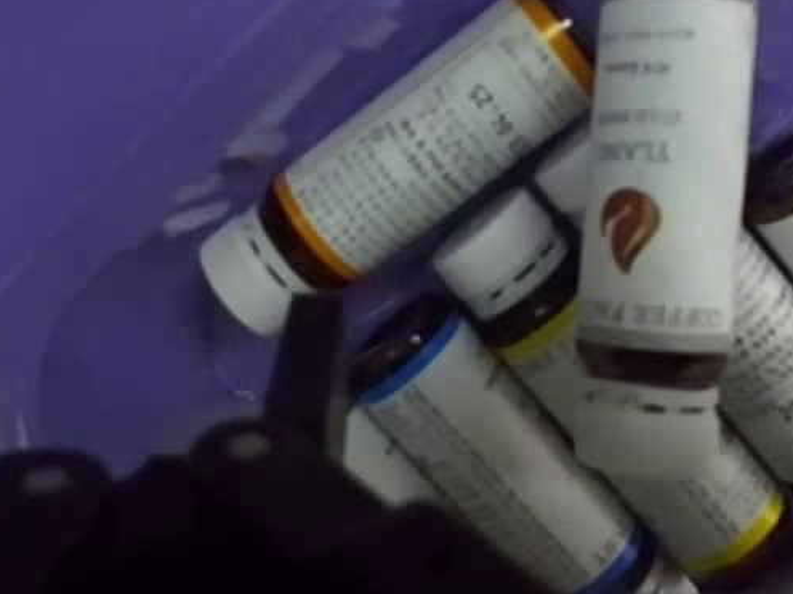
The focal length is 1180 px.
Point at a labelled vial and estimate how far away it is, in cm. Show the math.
Location: (494, 93)
Endpoints: (224, 305), (573, 30)
Size in the image = sqrt((573 - 224)**2 + (305 - 30)**2) = 444 px
Physical size ~ 7.6 cm
Distance from the camera = focal length * physical size / size in the image = 1180 * 7.6 / 444 = 20.2 cm
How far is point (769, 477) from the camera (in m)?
0.212
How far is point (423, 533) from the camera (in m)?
0.096
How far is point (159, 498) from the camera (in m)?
0.116
